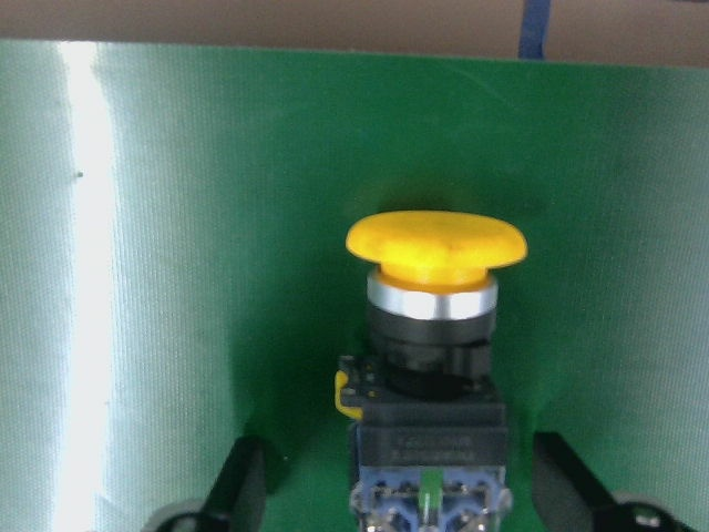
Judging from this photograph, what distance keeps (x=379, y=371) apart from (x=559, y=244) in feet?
0.194

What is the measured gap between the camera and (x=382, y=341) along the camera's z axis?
126 millimetres

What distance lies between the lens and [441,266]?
4.55 inches

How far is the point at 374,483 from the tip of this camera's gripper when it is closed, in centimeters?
3.9

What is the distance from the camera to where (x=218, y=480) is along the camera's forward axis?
12.3 centimetres

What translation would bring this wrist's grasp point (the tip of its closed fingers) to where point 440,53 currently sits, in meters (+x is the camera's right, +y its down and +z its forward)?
(0.019, -0.137, 0.030)

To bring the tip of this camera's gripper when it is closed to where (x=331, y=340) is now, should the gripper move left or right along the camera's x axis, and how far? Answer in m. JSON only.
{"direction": "left", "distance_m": 0.019}

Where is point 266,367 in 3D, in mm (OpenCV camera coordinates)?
(-25, 28, 142)

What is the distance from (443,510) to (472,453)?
1.8 centimetres

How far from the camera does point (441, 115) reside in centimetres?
13.1

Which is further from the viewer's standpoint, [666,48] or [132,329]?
[666,48]

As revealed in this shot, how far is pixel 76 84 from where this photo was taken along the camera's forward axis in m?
0.127

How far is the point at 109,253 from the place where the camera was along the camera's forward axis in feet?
0.445

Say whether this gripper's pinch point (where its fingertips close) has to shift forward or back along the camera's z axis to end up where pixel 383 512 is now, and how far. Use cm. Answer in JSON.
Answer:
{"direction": "back", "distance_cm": 3.6}

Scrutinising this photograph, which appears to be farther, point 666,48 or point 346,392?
point 666,48

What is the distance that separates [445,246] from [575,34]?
0.127 m

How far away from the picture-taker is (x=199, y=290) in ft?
0.452

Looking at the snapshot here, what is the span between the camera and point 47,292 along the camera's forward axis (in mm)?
137

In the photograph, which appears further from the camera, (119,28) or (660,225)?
(119,28)

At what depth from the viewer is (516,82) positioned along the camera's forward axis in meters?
0.129

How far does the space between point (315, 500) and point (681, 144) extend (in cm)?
13.9

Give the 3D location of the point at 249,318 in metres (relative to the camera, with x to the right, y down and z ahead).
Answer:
(-0.029, 0.014, 0.139)

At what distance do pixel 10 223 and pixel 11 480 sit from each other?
7.3cm

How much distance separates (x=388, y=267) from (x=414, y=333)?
0.017 metres

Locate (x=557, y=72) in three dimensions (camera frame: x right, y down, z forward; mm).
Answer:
(51, -49, 129)
